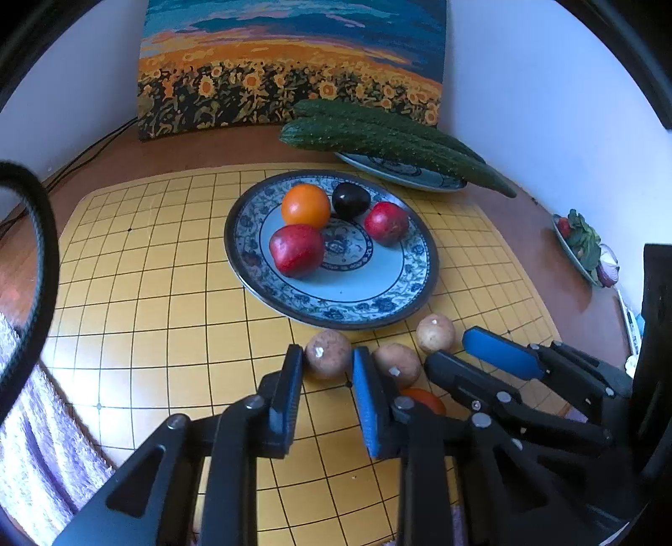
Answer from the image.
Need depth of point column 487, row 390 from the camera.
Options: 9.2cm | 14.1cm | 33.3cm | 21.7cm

9.2cm

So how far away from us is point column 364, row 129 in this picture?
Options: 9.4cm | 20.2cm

20.2cm

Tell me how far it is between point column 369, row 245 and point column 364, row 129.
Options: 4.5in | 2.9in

4.5in

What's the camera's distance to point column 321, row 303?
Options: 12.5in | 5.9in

5.9in

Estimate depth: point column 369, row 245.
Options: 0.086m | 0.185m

0.185m

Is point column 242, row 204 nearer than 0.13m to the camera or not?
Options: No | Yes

No

